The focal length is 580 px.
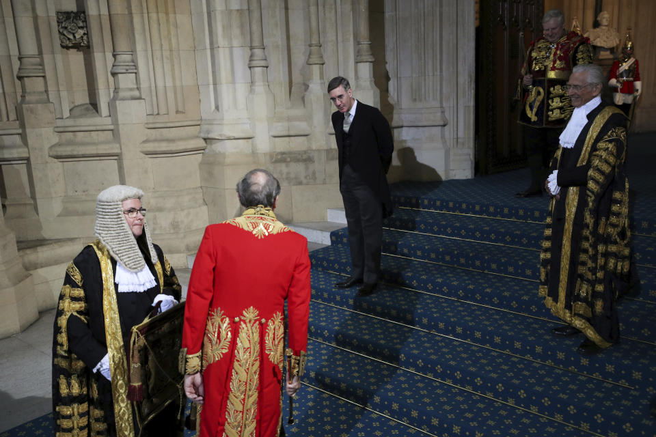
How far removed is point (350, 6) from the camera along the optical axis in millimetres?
6266

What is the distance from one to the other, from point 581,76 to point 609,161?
543mm

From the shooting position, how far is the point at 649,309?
3.88 metres

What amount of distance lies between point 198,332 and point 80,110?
15.6 feet

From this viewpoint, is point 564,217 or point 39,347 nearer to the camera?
point 564,217

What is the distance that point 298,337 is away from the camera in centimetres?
245

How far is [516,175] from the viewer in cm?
725

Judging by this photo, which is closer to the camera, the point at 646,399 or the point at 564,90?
the point at 646,399

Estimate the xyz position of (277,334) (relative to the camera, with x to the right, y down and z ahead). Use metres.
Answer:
(-0.22, 0.49, 2.46)

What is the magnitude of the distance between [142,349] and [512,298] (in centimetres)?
279

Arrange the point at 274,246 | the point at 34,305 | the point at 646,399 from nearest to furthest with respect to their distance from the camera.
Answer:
the point at 274,246, the point at 646,399, the point at 34,305

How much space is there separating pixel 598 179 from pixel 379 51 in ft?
13.8

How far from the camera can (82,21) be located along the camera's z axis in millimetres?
6105

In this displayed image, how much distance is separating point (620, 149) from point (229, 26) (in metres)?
4.15

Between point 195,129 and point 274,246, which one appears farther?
point 195,129

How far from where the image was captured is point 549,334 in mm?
3840

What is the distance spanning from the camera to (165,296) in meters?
2.63

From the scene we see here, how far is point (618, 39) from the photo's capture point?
10.8m

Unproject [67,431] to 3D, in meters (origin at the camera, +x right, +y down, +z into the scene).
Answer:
(-1.19, 0.97, 2.63)

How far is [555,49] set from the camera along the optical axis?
5.39 meters

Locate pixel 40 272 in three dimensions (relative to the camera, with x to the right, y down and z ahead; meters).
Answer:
(-2.74, 0.52, 5.53)

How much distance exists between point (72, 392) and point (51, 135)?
4.31 metres

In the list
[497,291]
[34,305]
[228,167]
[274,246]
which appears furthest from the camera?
[228,167]
